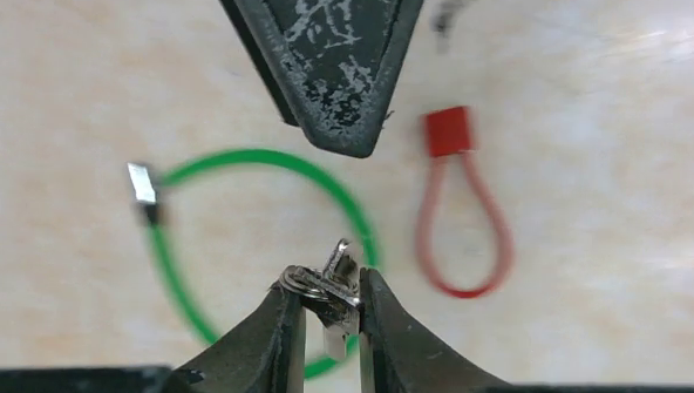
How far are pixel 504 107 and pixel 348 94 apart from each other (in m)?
0.306

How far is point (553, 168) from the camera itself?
35.9 cm

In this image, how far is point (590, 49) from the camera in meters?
0.357

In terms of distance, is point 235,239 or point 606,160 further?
point 235,239

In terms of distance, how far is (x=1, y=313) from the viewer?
536 millimetres

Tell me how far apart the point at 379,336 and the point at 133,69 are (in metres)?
0.479

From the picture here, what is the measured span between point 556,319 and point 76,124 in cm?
48.2

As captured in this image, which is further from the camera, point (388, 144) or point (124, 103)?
point (124, 103)

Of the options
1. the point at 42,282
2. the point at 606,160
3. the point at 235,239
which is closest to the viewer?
the point at 606,160

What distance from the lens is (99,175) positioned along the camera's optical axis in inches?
19.69

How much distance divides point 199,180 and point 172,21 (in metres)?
0.156

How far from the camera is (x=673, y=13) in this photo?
341 mm

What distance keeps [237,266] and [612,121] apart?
31.1cm

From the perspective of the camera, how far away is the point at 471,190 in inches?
14.81

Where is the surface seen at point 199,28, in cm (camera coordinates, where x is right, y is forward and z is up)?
(-13.7, 47.1, 15.5)

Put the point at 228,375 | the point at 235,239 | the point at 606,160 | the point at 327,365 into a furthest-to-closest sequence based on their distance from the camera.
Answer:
the point at 235,239
the point at 327,365
the point at 606,160
the point at 228,375

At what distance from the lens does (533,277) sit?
1.172 ft

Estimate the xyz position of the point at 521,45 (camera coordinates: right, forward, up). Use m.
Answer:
(0.126, 0.373, 0.109)

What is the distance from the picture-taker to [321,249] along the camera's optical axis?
412 millimetres

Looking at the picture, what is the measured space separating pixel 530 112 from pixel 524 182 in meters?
0.051

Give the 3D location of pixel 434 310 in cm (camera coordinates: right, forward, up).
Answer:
(6.5, 37.9, -8.5)

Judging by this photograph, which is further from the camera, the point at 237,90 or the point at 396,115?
the point at 237,90

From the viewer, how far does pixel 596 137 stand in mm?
351
